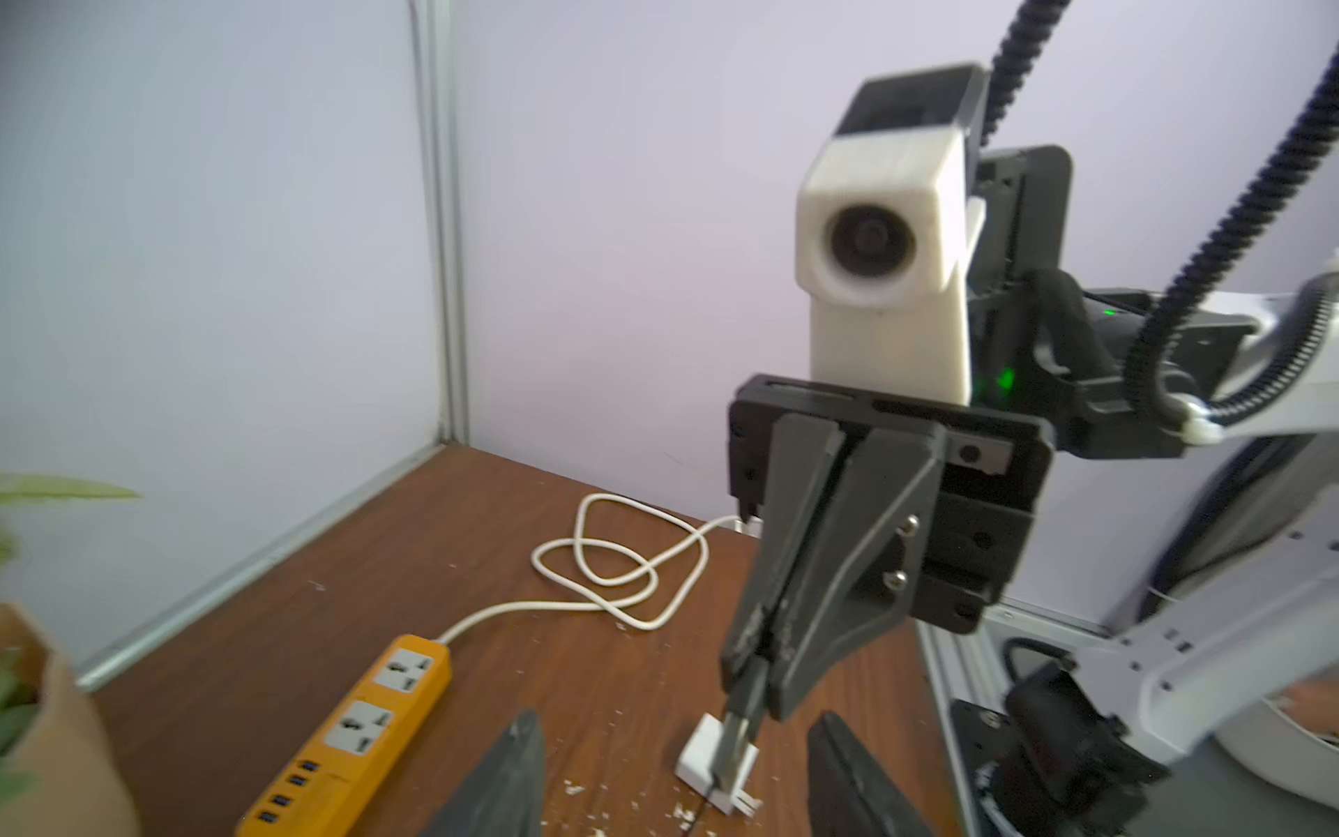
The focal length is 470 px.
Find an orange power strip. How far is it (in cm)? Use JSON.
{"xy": [314, 803], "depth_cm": 31.0}
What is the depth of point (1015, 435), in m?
0.143
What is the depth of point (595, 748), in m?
0.401
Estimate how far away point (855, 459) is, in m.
0.143
